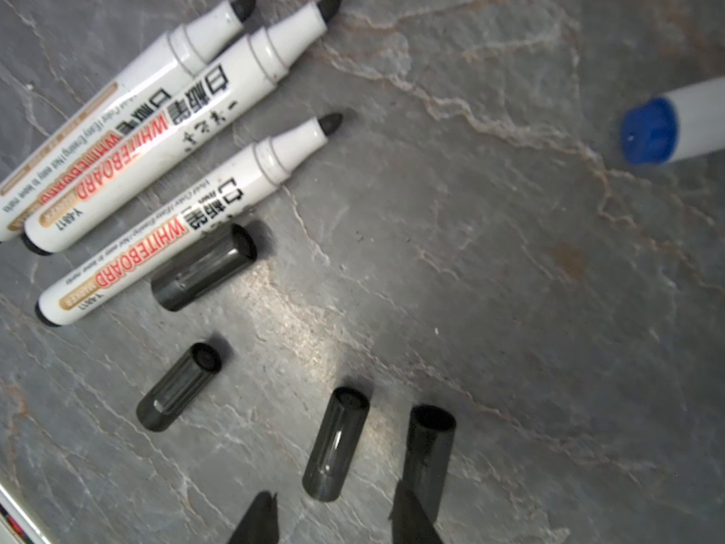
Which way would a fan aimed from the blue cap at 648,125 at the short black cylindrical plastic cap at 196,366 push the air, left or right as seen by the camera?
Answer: Left.
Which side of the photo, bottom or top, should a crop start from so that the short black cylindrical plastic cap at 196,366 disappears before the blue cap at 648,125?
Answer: Bottom.
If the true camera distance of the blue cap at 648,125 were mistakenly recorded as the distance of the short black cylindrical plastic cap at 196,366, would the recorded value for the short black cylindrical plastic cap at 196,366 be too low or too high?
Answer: Too low.
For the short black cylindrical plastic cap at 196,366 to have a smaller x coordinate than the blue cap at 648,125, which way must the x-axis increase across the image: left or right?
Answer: Right.
